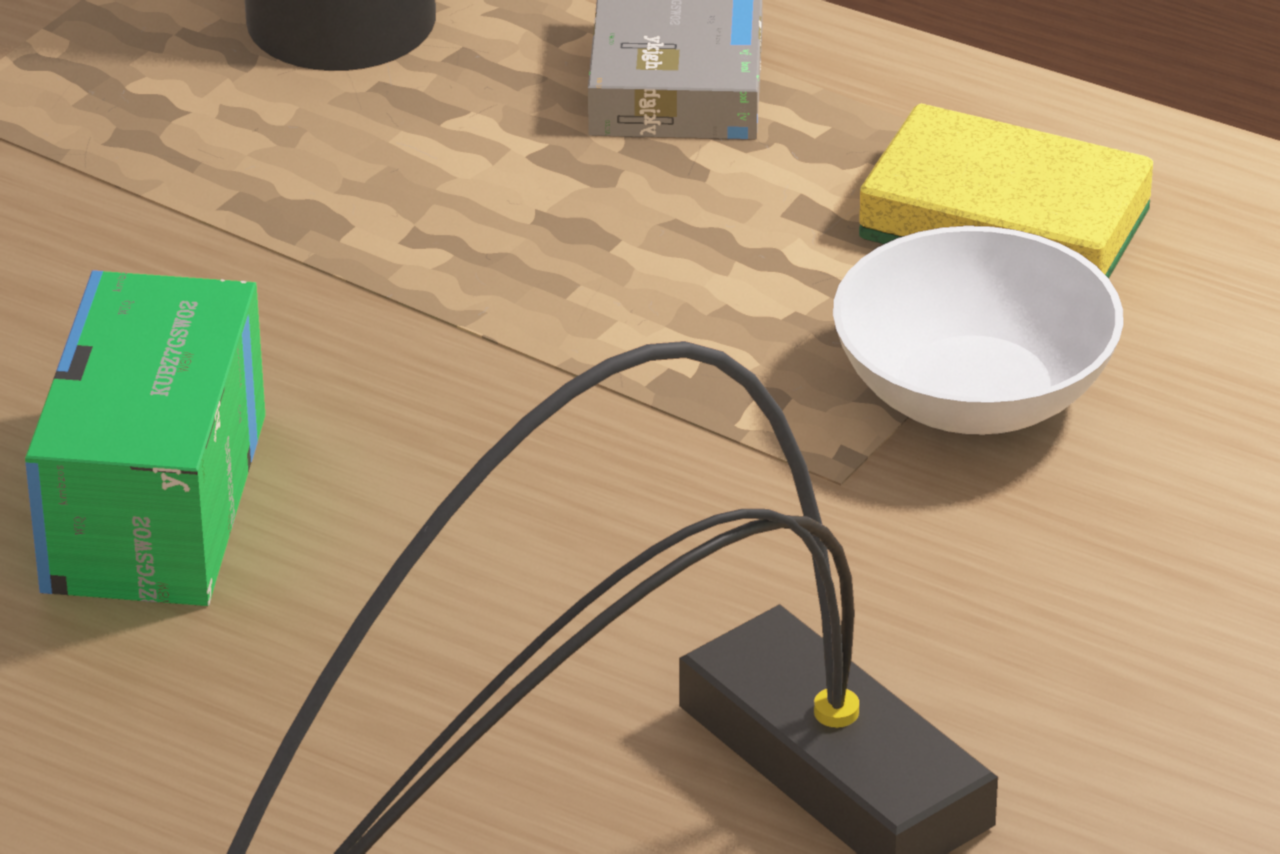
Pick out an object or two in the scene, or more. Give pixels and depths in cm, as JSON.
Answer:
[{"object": "sponge", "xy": [1005, 185], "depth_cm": 208.2}]

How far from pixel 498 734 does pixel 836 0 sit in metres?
1.88

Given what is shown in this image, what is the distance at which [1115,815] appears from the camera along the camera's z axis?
181.5 cm

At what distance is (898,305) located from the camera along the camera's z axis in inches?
79.96

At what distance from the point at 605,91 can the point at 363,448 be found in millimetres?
242

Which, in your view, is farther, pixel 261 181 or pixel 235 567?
pixel 261 181

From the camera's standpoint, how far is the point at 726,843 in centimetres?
180.4

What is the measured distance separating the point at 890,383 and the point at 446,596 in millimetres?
201

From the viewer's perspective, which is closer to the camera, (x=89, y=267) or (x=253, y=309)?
(x=253, y=309)

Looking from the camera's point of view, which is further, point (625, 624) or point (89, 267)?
point (89, 267)

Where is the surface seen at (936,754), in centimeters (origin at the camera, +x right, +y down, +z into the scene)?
(11.0, 12.2, 179.9)

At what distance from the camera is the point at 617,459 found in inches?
78.06

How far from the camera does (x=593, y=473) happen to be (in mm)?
1976

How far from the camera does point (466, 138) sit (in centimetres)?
215.9

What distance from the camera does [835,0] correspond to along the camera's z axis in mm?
3672

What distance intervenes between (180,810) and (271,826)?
0.118ft

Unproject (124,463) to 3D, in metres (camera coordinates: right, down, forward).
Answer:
(-0.200, 0.014, 1.871)

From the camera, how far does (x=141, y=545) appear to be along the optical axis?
1.90 metres
